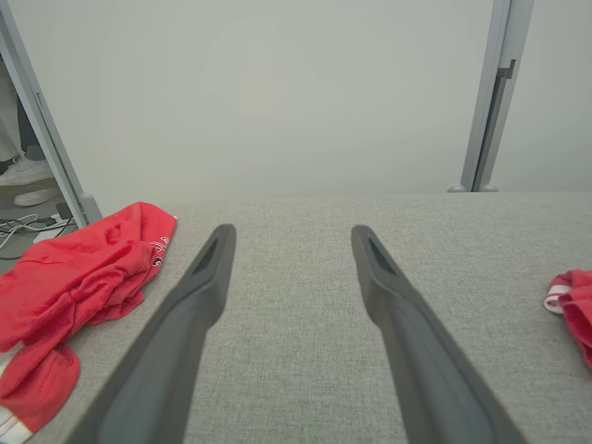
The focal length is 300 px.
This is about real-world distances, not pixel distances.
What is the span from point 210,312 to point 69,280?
22.1 cm

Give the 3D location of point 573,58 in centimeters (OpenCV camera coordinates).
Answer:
(51.8, -30.6, 51.8)

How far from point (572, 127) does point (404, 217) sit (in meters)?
0.534

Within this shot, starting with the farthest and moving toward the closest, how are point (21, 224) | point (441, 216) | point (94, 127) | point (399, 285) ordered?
point (21, 224), point (94, 127), point (441, 216), point (399, 285)

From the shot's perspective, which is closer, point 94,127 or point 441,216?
point 441,216

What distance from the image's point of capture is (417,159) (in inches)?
25.91

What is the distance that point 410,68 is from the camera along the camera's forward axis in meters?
0.567

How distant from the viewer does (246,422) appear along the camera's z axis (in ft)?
0.573

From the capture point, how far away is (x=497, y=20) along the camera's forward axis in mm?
509

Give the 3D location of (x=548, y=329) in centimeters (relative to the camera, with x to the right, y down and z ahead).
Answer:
(17.2, 7.4, 19.8)

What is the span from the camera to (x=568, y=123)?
1.895 feet

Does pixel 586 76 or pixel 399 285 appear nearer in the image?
pixel 399 285

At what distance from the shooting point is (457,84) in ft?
1.871

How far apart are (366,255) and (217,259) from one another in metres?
0.043

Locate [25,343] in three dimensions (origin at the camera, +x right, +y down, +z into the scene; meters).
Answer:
(-0.187, 0.084, 0.205)

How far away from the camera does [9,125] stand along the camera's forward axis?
139.2cm

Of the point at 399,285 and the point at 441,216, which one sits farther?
the point at 441,216

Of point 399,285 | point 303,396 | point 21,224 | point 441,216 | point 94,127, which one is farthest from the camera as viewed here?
point 21,224

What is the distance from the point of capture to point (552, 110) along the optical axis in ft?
1.874

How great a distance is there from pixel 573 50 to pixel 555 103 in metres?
0.098

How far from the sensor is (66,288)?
233 millimetres

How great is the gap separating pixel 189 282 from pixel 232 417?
0.459 ft

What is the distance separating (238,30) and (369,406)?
64.1cm
